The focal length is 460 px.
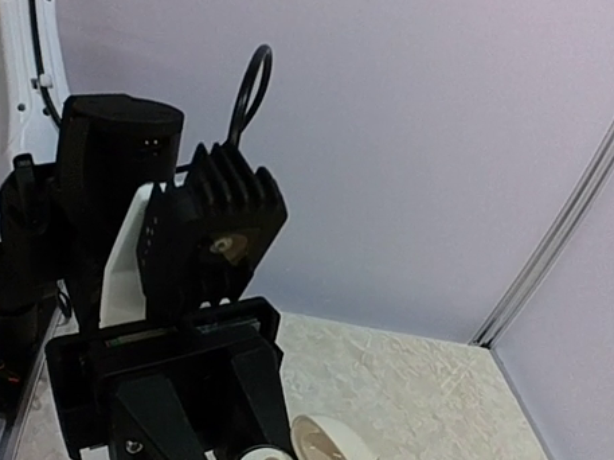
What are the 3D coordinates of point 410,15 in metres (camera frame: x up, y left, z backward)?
(0.270, -0.129, -0.524)

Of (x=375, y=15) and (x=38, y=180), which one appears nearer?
(x=38, y=180)

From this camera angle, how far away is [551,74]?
591 mm

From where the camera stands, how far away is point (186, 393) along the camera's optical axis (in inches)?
6.59

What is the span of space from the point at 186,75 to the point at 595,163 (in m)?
0.661

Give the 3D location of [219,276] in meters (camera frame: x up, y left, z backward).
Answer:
(-0.014, 0.027, -0.138)

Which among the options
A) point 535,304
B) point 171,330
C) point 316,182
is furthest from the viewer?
point 535,304

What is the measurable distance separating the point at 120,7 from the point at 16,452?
485 mm

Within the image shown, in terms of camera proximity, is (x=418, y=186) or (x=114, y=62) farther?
(x=418, y=186)

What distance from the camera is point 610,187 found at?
0.653 m

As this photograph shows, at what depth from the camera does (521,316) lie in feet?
2.548

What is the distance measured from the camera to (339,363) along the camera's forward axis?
614mm

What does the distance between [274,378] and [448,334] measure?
0.750m

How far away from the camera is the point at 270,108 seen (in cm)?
56.3

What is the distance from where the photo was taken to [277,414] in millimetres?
152

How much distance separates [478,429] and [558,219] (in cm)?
39.1

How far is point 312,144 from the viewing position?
0.598 meters

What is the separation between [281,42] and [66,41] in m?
0.263

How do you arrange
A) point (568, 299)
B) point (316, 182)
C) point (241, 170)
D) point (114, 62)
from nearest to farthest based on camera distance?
point (241, 170) → point (114, 62) → point (316, 182) → point (568, 299)

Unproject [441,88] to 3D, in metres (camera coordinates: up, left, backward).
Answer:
(0.192, -0.181, -0.582)

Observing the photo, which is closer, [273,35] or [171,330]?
[171,330]

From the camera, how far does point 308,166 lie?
613 millimetres

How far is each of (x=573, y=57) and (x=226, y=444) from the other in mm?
689
